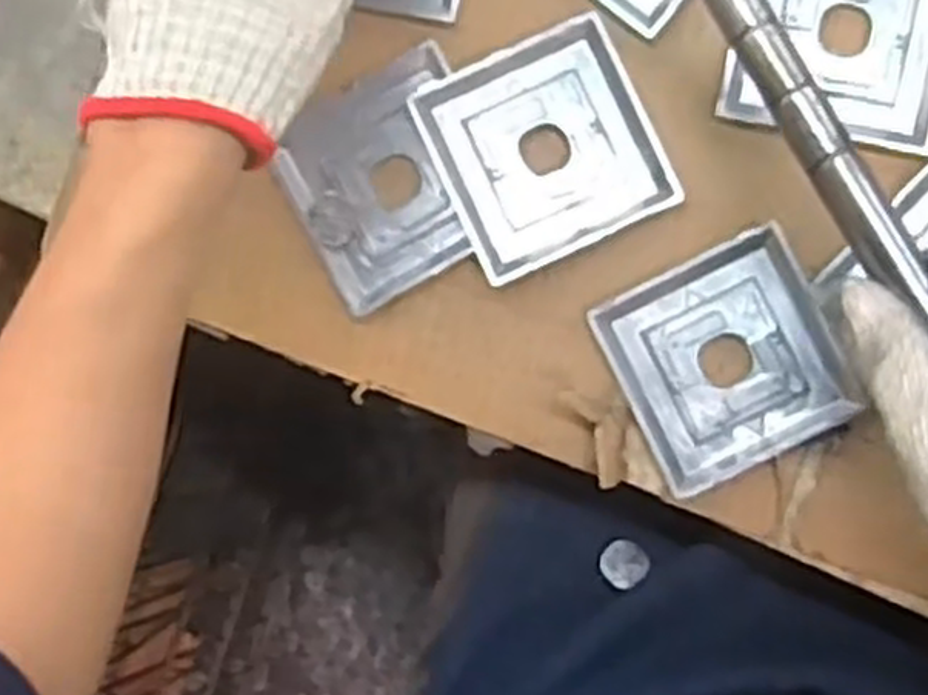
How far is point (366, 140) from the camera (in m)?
0.488
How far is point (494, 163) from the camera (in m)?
0.476
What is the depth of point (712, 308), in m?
0.476
